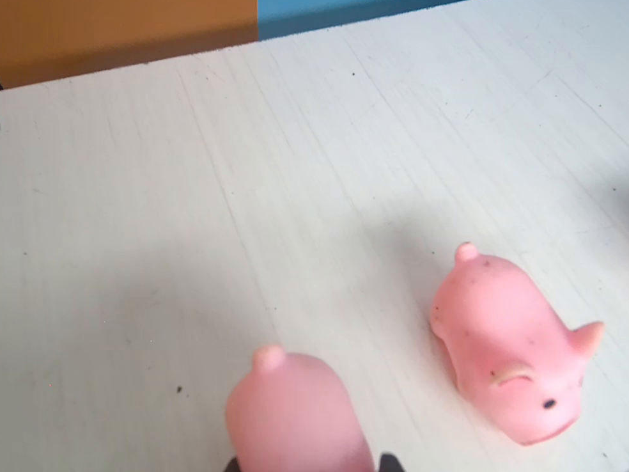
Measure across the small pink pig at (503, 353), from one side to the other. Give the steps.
Real span ≈ 3.2 cm
Edges: (471, 402), (542, 296)
Span in pixels = √((542 - 471)² + (402 - 296)²) = 128 px
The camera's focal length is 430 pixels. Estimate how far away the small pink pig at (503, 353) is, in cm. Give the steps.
Distance from the camera = focal length × real span / span in pixels = 430 × 3.2 / 128 = 10.8 cm
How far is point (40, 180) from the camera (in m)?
0.151
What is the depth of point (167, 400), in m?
0.117
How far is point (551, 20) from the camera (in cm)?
23.1
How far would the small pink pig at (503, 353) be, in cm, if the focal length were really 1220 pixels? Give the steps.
Distance from the camera = focal length × real span / span in pixels = 1220 × 3.2 / 128 = 30.5 cm
